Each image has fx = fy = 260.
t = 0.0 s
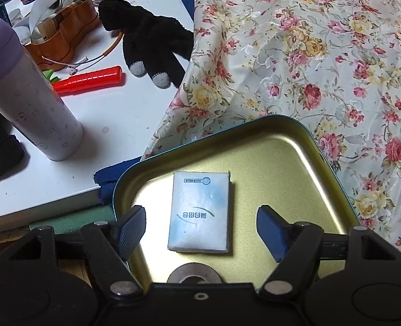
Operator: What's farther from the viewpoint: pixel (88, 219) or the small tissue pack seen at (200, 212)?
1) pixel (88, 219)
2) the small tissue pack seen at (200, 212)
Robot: 1)
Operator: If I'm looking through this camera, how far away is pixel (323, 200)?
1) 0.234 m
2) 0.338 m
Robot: 1)
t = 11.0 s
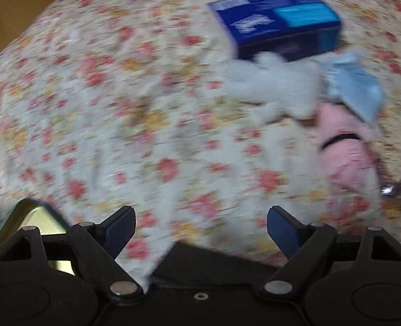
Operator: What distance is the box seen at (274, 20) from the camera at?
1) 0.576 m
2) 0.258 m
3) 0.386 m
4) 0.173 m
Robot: 2)
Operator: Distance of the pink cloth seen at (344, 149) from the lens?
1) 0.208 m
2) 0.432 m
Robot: 1)
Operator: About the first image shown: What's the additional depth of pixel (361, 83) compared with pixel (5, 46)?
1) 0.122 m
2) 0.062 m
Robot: 2)
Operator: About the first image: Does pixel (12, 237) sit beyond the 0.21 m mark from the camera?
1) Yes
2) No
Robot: 1)
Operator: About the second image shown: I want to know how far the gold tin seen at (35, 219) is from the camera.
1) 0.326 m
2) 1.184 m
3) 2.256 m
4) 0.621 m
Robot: 1)
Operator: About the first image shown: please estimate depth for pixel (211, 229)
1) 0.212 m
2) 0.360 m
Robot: 1)
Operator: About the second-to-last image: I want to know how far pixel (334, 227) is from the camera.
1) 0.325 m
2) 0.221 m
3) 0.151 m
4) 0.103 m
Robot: 2)
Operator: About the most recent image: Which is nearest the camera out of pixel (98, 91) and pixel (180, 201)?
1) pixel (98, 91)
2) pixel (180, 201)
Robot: 2)
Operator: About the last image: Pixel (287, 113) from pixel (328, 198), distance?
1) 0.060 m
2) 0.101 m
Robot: 2)
